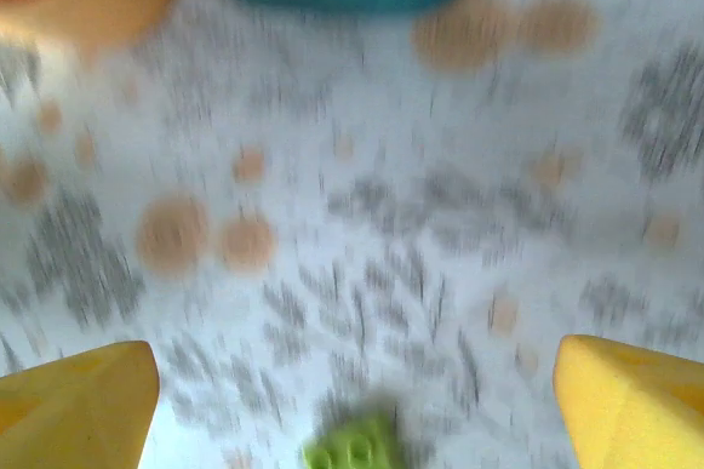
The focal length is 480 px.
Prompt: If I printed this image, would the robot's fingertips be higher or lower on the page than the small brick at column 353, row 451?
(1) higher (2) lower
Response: 1

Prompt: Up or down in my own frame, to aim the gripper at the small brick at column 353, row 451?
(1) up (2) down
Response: 2

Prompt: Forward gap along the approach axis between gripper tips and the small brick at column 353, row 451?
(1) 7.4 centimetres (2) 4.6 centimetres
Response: 2

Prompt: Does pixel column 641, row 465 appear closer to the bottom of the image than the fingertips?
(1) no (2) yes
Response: 2

